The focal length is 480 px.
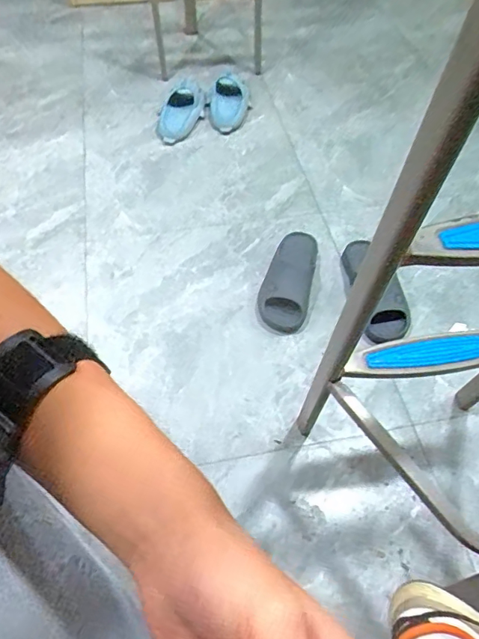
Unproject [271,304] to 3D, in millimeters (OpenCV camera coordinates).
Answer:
(67, -31, 1025)

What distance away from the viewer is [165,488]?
22.2 cm

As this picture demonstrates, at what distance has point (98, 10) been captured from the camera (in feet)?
5.753

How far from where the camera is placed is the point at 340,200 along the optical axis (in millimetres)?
1249

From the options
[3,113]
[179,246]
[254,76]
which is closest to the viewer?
[179,246]

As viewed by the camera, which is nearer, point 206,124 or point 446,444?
point 446,444

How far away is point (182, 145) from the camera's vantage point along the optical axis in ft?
4.702

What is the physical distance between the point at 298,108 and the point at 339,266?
0.670 m

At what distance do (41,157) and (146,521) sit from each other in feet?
4.504

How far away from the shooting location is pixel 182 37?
70.98 inches

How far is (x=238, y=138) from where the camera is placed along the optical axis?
4.596 ft

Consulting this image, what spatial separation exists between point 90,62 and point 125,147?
0.521 meters

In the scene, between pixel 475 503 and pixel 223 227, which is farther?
pixel 223 227

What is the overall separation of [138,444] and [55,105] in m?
1.544

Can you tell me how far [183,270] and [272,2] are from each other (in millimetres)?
1768

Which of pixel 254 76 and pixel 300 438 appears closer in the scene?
pixel 300 438

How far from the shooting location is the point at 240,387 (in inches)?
37.03

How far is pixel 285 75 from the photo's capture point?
1585 mm

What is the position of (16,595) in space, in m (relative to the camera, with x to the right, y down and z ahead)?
(-0.123, 0.153, 0.267)

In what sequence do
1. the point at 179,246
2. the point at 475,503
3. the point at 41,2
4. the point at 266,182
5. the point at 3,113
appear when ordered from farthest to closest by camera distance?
the point at 41,2, the point at 3,113, the point at 266,182, the point at 179,246, the point at 475,503

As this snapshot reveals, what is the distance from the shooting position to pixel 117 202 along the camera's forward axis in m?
1.257

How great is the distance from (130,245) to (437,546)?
0.871m

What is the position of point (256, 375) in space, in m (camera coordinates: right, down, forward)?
(0.033, 0.112, 0.958)
